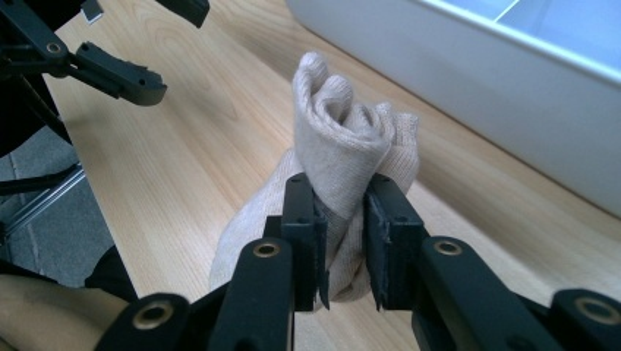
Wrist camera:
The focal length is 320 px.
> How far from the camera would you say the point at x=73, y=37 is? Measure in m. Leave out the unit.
0.380
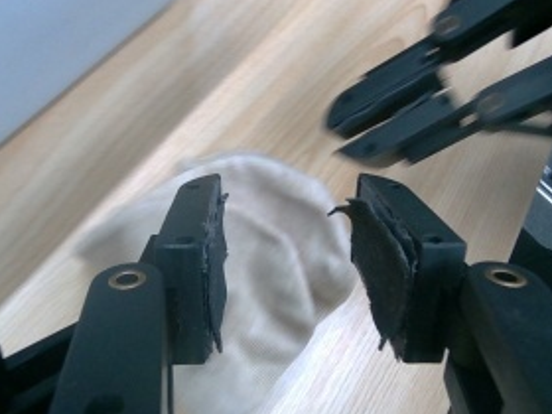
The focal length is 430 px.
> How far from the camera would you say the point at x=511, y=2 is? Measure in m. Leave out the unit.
0.129
